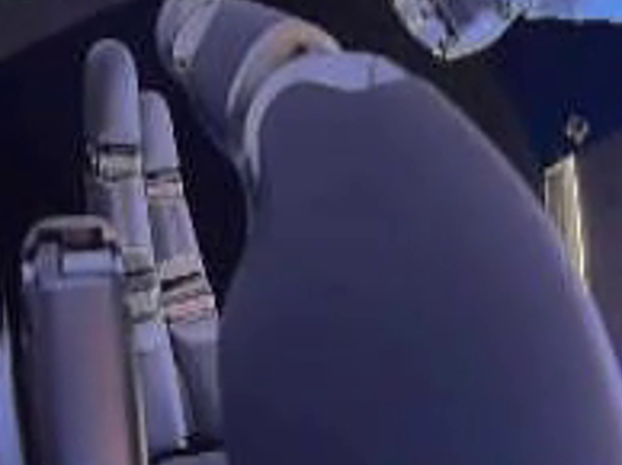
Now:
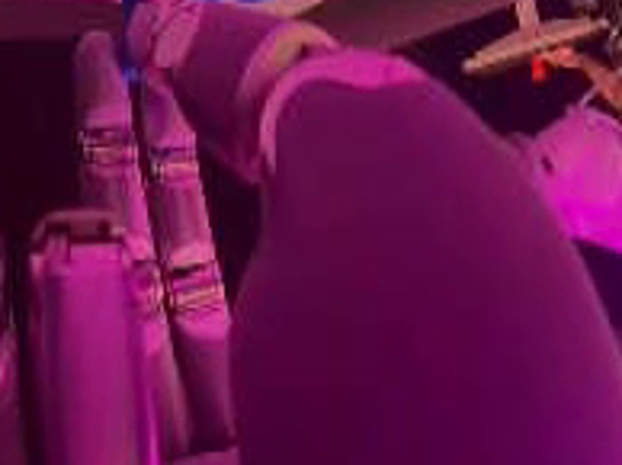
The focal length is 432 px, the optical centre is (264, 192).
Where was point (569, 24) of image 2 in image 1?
out of view
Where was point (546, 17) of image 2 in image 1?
out of view
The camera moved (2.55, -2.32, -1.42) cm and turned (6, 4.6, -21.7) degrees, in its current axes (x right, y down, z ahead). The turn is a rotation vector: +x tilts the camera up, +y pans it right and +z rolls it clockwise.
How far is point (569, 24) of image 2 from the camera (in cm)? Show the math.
Same point in image 1: out of view, so can't triangulate
Depth by eye ~ 126.0 cm
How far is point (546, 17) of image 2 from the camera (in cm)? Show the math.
Same point in image 1: out of view, so can't triangulate
Depth by eye ~ 133.9 cm
